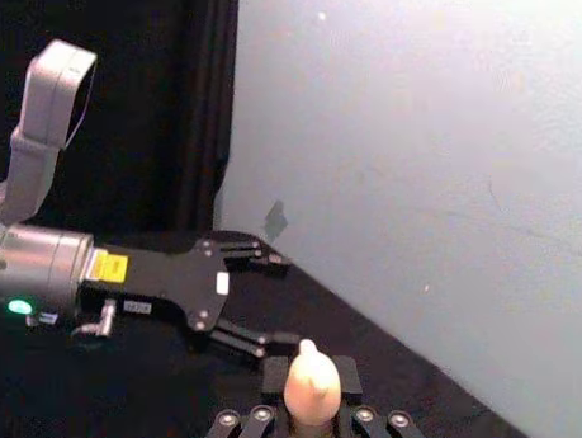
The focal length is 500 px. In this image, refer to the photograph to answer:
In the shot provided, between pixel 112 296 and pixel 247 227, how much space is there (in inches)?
23.76

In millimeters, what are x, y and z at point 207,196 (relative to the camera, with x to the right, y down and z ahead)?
(-169, -46, 1007)

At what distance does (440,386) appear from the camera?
509 mm

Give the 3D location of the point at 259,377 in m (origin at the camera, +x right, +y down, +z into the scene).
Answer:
(-0.030, 0.152, 0.481)

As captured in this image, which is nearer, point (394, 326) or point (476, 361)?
point (476, 361)

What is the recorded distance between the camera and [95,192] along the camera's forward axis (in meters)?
0.92

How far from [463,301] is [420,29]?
304 mm

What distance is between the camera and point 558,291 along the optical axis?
17.24 inches

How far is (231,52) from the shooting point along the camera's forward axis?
3.070ft

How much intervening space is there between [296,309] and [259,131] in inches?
14.46

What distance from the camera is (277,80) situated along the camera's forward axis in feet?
2.71

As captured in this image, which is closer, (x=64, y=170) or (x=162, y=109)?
(x=64, y=170)

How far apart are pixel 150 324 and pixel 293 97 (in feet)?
1.38

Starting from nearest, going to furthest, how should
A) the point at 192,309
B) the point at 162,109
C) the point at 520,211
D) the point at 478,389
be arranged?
the point at 192,309 → the point at 520,211 → the point at 478,389 → the point at 162,109

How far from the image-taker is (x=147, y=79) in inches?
35.81

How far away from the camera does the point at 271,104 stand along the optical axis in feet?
2.75

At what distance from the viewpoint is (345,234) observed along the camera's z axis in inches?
27.04

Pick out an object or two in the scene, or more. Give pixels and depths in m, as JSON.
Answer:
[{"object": "stirring spoon", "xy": [311, 394], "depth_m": 0.134}]
